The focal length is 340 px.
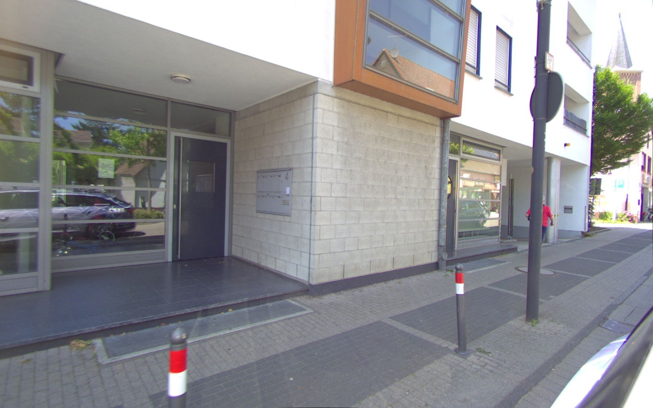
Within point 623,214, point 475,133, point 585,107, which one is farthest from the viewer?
point 623,214

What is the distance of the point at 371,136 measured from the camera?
5.45 metres

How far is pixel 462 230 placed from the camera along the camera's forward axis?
9.16m

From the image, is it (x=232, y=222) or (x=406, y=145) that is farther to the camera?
(x=232, y=222)

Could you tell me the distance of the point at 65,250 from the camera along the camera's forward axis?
587 centimetres

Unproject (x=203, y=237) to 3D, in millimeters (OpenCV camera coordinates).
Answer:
(-2268, 682, 6454)

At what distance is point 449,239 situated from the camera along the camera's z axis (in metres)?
8.26

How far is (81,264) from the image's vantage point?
206 inches

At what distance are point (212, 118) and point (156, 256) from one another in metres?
3.29

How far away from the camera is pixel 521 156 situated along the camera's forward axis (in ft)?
41.5

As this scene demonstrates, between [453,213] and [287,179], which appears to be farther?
[453,213]

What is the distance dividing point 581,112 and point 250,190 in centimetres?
1501

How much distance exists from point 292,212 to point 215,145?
7.86ft

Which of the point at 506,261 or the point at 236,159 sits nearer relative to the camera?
the point at 236,159

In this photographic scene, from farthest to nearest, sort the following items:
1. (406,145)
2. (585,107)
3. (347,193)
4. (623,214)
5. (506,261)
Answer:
(623,214), (585,107), (506,261), (406,145), (347,193)

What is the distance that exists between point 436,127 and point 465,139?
93.8 inches

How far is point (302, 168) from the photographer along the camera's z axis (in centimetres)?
506

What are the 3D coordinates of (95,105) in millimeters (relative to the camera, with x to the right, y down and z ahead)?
(-4541, -1819, 6766)

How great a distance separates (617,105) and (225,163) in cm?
1831

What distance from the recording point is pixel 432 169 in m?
6.59

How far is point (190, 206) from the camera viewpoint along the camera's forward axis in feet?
20.6

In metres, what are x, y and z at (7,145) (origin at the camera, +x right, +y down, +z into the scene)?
(-3.68, -0.62, 3.95)

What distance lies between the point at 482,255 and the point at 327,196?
535 centimetres
